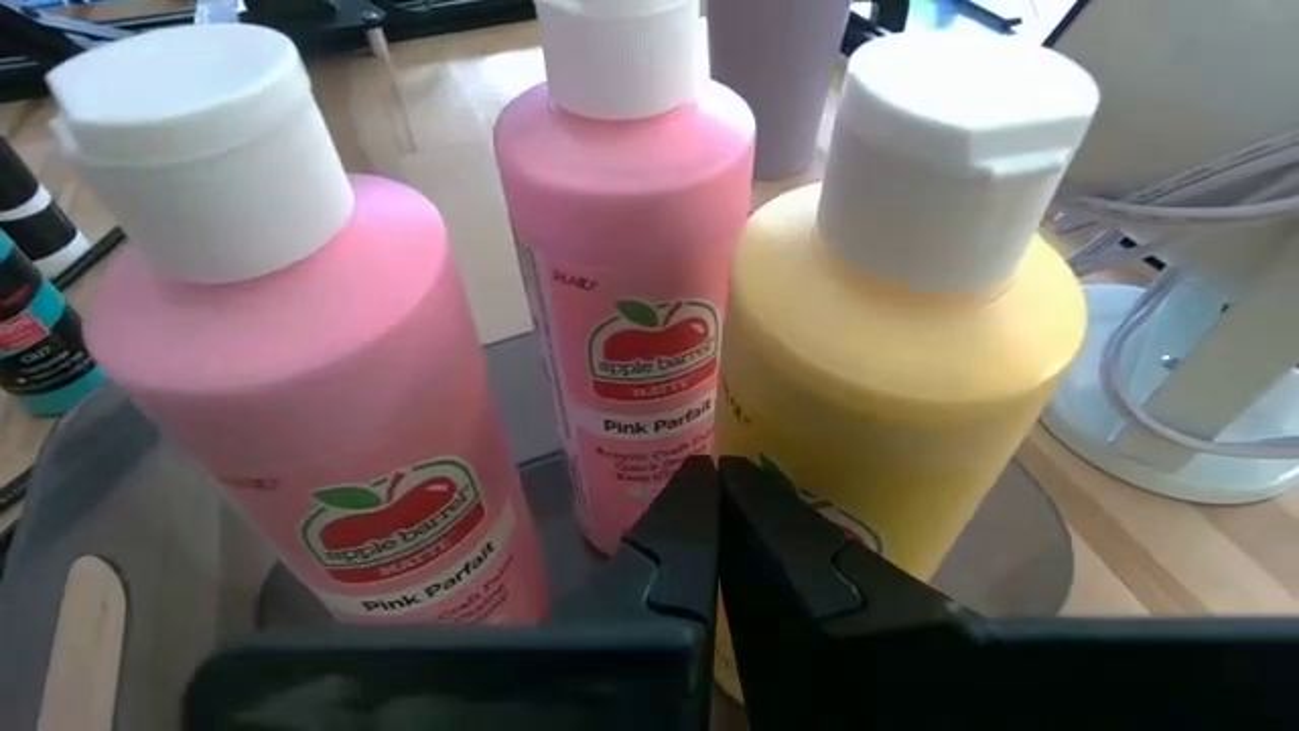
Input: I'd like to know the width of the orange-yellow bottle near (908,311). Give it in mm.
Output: 42 mm wide.
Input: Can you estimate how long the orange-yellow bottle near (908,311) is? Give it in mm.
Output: Around 59 mm, longest side.
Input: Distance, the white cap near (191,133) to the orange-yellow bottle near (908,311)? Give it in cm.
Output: My estimate is 8.2 cm.
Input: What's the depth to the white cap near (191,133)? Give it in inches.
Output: 2.8 in.
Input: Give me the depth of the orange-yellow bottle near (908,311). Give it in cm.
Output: Roughly 7.7 cm from the viewpoint.
